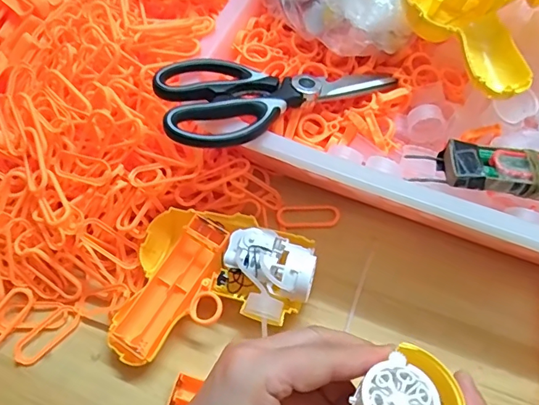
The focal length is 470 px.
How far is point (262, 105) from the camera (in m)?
0.349
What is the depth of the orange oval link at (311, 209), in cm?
40.1
